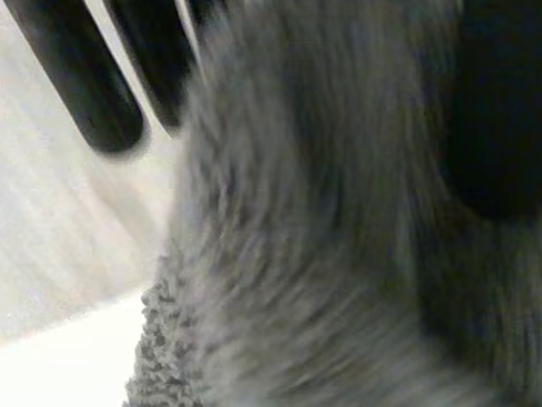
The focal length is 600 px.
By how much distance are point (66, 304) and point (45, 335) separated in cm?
3.7

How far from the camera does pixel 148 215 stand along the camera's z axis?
629 millimetres

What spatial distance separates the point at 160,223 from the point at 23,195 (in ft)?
0.449

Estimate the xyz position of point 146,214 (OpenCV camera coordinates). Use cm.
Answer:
(-12.8, 1.0, 62.7)

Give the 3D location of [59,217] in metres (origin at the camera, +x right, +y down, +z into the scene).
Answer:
(-0.203, 0.013, 0.585)

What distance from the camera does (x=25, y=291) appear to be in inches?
22.73

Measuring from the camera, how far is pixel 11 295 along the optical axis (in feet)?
1.876

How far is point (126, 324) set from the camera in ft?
1.781

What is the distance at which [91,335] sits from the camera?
1.776ft

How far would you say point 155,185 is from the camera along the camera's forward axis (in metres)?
0.628

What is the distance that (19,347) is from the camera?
56.0 centimetres

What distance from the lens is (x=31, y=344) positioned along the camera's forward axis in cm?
55.9

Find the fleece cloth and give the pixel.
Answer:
(413, 380)
